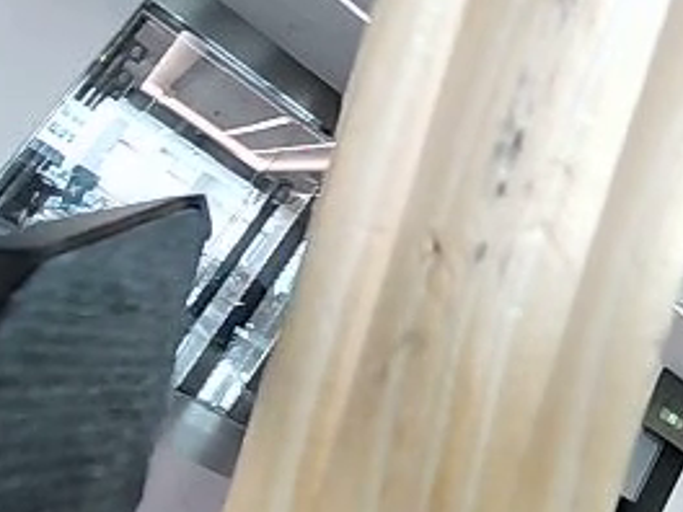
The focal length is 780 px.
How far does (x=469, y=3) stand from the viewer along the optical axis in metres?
0.081

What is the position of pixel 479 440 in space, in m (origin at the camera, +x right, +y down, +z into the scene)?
(0.015, 0.020, 0.085)

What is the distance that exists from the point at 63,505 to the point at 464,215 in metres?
0.044

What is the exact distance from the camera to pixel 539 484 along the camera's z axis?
0.283ft

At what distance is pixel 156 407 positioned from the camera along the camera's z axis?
92 millimetres

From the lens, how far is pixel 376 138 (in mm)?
85

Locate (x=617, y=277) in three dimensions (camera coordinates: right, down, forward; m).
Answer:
(0.030, 0.003, 0.082)

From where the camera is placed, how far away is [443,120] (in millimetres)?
83

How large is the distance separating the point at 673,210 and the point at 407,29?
1.38 inches

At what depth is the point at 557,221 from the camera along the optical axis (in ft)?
0.264

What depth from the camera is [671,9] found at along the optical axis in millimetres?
76

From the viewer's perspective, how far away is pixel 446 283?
3.30 inches

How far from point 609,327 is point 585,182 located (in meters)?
0.016

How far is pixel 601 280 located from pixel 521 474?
2.3 centimetres

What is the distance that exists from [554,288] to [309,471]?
34mm

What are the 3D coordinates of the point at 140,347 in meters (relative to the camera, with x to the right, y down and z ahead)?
(-0.020, 0.009, 0.086)

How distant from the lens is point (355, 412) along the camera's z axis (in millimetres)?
89

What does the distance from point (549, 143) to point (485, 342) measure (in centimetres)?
2.2
